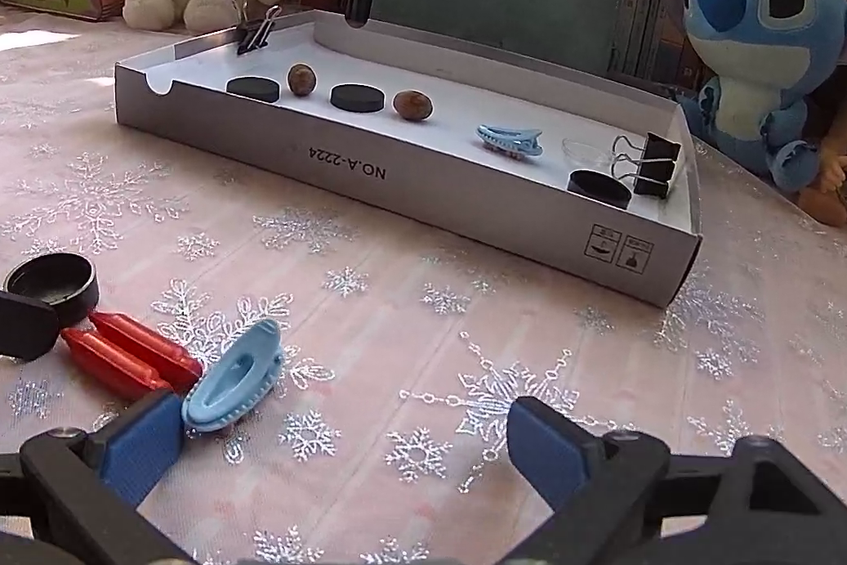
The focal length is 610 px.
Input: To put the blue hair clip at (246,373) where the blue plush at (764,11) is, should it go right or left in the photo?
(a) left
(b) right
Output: b
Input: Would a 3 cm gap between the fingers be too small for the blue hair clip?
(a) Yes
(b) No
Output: b
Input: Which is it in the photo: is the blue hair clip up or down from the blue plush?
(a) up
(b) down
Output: b
